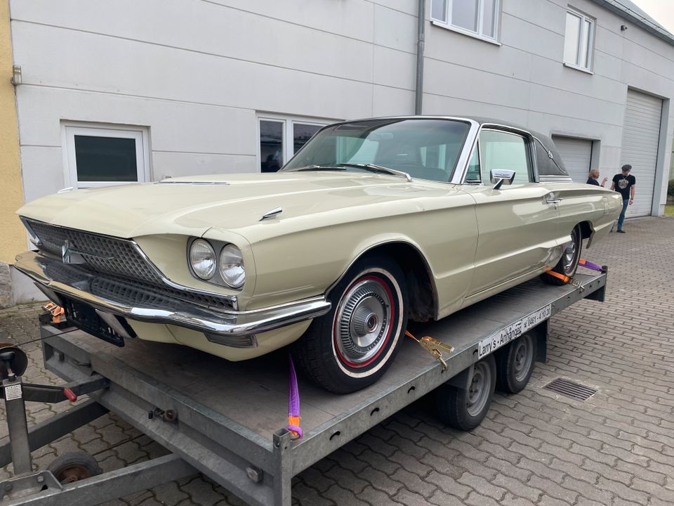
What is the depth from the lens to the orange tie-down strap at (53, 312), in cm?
311.1
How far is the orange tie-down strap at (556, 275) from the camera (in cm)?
445.7
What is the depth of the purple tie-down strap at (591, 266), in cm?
510.5
